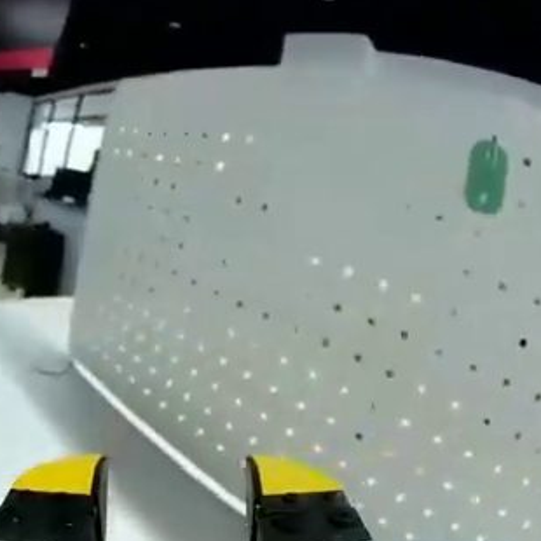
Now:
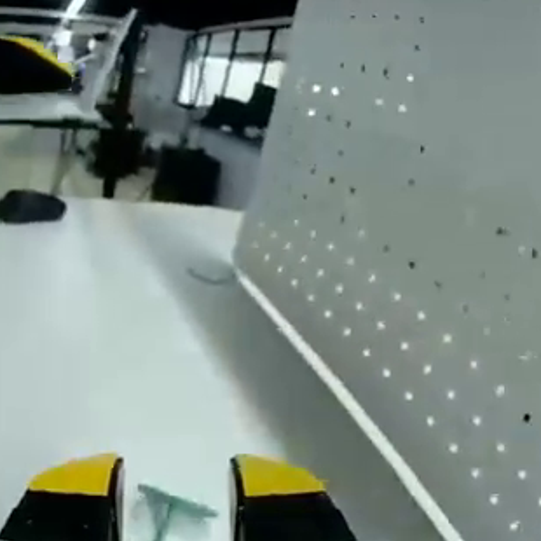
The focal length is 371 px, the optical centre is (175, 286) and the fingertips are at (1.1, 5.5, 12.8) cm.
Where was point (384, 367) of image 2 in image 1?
[226, 421]
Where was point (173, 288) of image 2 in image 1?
[23, 386]
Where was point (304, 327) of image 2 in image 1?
[141, 402]
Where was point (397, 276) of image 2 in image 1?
[220, 342]
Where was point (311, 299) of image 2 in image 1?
[146, 375]
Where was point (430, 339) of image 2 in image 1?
[258, 392]
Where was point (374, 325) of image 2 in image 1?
[207, 388]
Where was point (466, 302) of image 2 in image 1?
[287, 355]
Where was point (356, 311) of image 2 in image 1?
[188, 379]
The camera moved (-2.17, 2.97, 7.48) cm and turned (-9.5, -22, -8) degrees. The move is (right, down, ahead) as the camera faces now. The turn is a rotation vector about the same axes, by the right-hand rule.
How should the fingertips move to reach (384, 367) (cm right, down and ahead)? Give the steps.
Match in image 1: (226, 421)
Lens distortion: too large to triangulate
Depth by eye ~ 23.7 cm
Right of the camera ~ 15.4 cm
Down from the camera ~ 6.0 cm
Offset = (right, down, depth) - fingertips = (15.4, 6.0, 23.7) - (1.1, 5.5, 12.8) = (14.3, 0.5, 10.9) cm
Is that point where the fingertips would close? no
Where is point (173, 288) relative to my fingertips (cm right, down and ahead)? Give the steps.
Match in image 1: (23, 386)
Lens distortion: too large to triangulate
Depth by eye ~ 38.1 cm
Right of the camera = (x - centre x) * depth / focal length = (173 - 175) * 38.1 / 371 = -0.2 cm
Down from the camera = (y - centre y) * depth / focal length = (288 - 286) * 38.1 / 371 = 0.2 cm
Offset = (right, down, depth) - fingertips = (-0.2, 0.2, 38.1) - (1.1, 5.5, 12.8) = (-1.3, -5.3, 25.3) cm
Is that point where the fingertips would close? no
